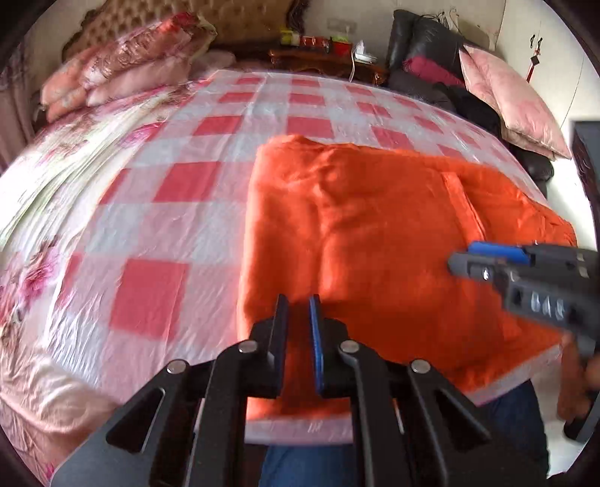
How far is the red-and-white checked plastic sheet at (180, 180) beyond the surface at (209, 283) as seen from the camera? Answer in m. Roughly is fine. 0.06 meters.
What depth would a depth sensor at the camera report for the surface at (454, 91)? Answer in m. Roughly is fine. 0.61 meters.
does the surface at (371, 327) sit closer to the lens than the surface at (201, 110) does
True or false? True.
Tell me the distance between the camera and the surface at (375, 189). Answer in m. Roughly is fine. 0.18 meters.
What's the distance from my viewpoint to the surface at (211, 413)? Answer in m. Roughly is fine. 0.05 meters.
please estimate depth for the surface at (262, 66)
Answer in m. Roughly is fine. 0.93 meters.
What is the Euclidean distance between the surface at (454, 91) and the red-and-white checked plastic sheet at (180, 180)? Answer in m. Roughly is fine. 1.01 meters.
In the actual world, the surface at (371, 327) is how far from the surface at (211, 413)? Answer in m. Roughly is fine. 0.10 meters.
